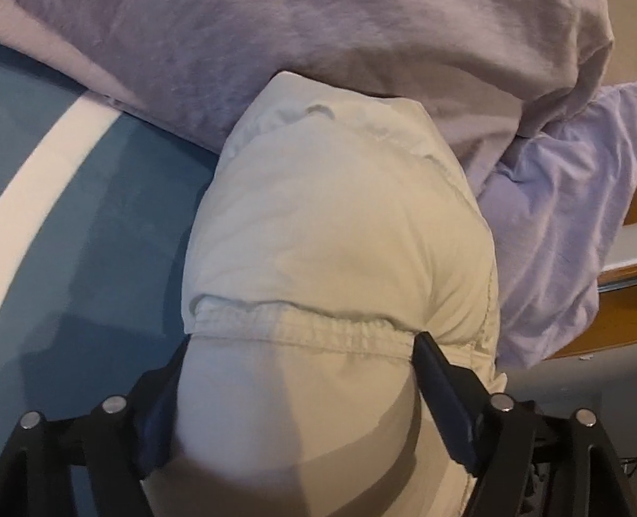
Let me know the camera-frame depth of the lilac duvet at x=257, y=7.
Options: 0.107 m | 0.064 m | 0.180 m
0.107 m
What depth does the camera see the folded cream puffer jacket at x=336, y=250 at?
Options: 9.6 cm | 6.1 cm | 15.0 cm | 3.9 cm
9.6 cm
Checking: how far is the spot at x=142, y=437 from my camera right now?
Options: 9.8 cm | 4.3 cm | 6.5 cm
6.5 cm
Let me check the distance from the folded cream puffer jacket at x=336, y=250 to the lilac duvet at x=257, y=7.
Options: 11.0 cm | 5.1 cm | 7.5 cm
11.0 cm
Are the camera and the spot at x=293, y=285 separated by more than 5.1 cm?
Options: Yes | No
Yes
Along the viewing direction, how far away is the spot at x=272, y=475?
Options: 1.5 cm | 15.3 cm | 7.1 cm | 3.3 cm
7.1 cm
